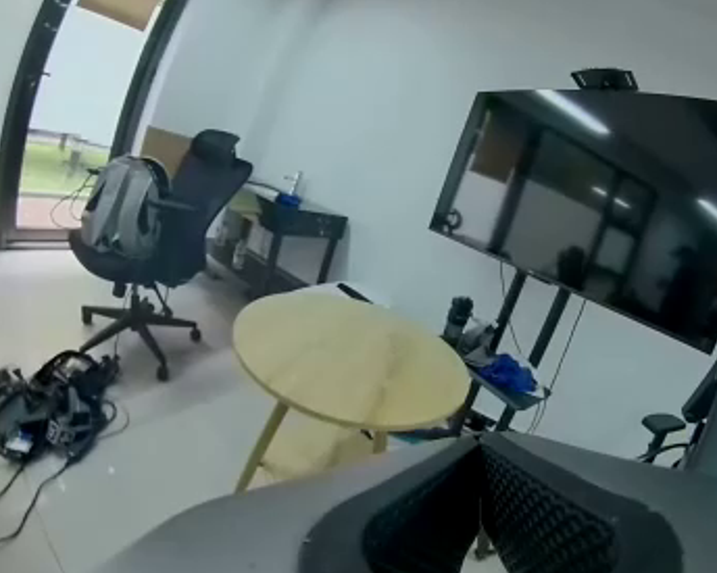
- Say which is more distant from the camera: point (319, 236) or point (380, 440).
= point (319, 236)
- Camera distance of point (194, 153) (cm)? Leave out the unit.
= 157
- depth of point (282, 44)
I need it in cm. Leave out the unit.
= 193
- Tell me the distance between the camera and point (330, 290). I need it in cm. Leave out the unit.
= 162
